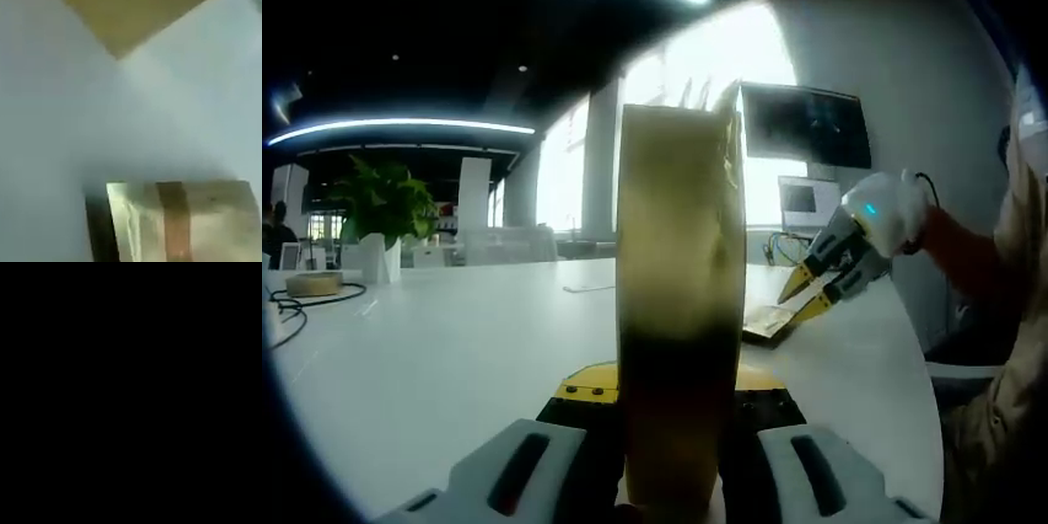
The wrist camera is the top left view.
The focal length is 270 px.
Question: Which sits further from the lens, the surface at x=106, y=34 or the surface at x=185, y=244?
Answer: The surface at x=106, y=34.

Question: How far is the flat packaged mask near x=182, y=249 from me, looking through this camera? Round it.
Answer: 15 centimeters.

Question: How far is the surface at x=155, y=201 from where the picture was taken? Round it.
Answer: 15 centimeters.

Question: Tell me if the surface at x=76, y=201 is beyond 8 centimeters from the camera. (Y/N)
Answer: Y.

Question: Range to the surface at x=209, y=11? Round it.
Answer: 37 centimeters.

